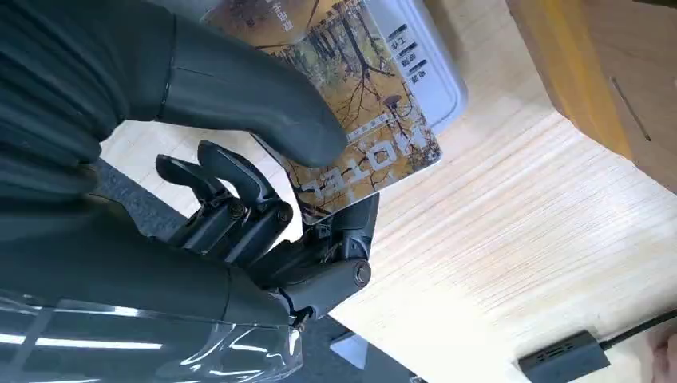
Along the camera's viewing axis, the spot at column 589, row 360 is 30.8 cm out.
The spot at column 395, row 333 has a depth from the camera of 28.9 cm.
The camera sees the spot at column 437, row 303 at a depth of 26.8 cm.
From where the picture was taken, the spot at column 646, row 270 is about 26.3 cm away.
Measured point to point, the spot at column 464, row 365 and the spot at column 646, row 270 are 17.1 cm apart.
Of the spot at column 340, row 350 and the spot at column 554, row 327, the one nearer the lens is the spot at column 554, row 327.
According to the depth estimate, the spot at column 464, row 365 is 33.0 cm from the camera.
